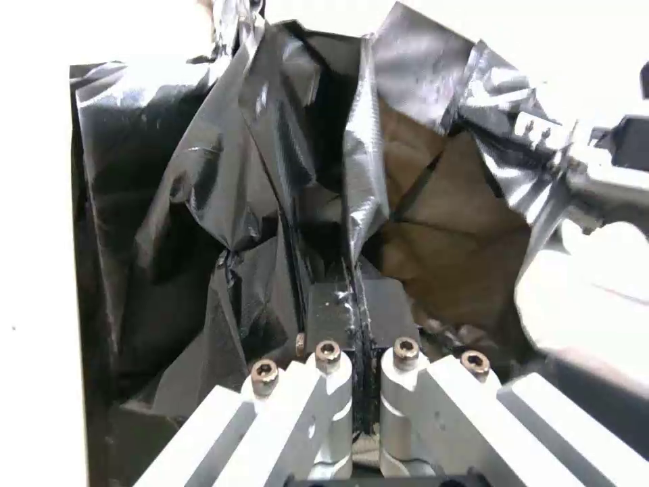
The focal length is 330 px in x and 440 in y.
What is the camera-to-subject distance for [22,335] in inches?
10.85

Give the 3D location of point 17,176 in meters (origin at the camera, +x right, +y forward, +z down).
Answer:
(-0.238, 0.252, -0.043)

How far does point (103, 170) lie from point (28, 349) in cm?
13.8

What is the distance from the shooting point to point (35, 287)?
0.897 feet

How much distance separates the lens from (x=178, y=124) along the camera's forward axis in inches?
11.17

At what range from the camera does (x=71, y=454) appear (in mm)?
315

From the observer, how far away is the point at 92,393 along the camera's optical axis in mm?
308

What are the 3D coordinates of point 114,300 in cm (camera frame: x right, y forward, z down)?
(-18.4, 28.7, 3.3)

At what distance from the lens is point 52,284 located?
28.0 centimetres

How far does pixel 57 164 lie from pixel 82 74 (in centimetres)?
5.9

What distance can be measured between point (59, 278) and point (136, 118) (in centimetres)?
12.6

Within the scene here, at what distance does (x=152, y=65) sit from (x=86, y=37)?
0.05 meters

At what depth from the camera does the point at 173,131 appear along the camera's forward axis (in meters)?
0.28

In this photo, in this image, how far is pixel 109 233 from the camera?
276 millimetres

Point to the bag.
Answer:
(215, 182)
